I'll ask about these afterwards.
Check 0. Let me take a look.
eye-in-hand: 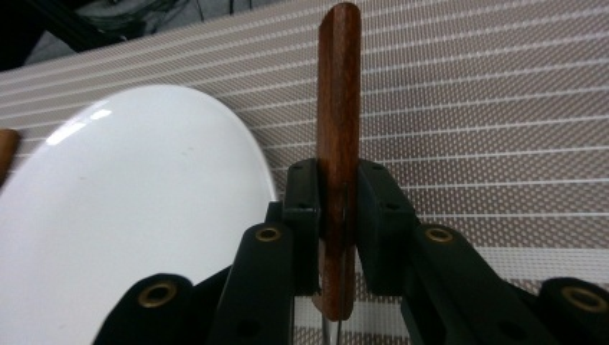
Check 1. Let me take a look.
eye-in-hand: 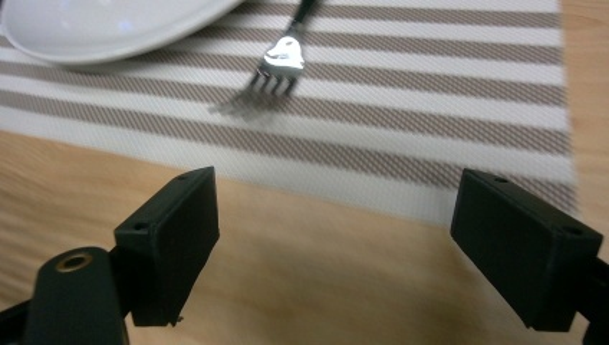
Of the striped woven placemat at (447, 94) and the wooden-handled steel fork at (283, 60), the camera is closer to the striped woven placemat.
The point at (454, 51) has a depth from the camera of one hundred forty-six millimetres.
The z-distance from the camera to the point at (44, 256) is one hundred thirty-three millimetres.
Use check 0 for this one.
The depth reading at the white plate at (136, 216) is one hundred seventy-six millimetres.
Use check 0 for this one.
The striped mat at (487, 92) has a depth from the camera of one hundred forty-one millimetres.
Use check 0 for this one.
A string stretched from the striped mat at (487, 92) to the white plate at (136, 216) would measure one hundred ninety-two millimetres.
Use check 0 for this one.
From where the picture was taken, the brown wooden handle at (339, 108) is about eighty-six millimetres away.
